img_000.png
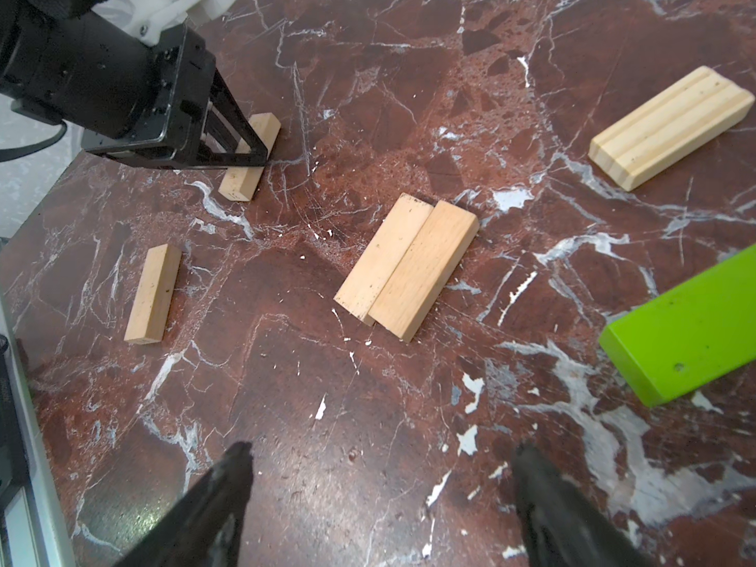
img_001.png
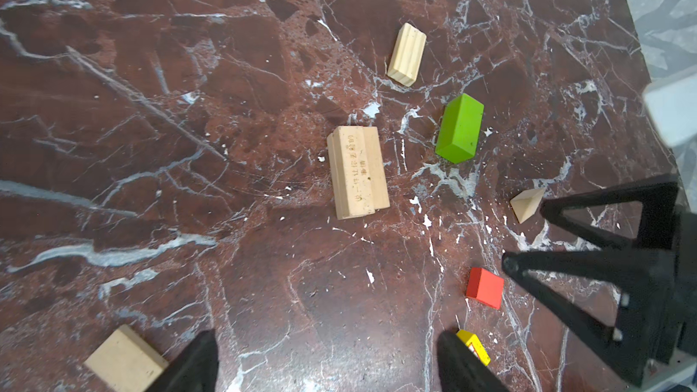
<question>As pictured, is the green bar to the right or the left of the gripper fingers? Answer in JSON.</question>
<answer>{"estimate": "right"}</answer>
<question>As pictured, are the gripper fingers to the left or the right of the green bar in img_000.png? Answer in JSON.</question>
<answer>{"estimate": "left"}</answer>
